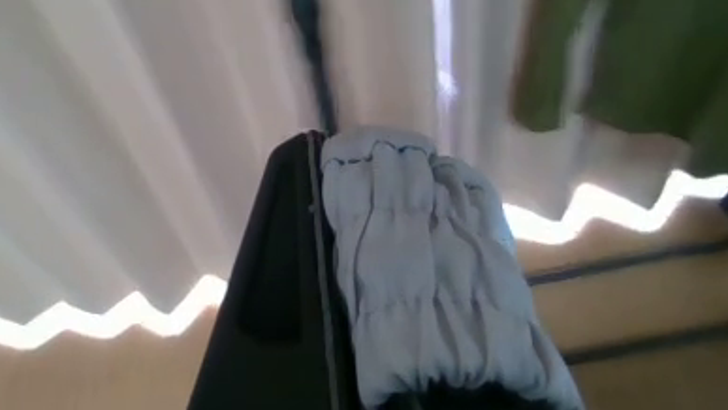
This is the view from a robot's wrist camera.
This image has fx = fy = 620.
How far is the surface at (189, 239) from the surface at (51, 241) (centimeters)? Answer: ~27.1 centimeters.
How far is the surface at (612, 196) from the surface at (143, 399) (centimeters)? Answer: ~105.3 centimeters.
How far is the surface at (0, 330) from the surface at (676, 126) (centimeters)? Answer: ~144.3 centimeters.
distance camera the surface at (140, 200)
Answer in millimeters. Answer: ~1137 millimeters.
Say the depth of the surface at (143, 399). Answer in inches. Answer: ~50.3 inches.
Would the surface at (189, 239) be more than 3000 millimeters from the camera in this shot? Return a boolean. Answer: False
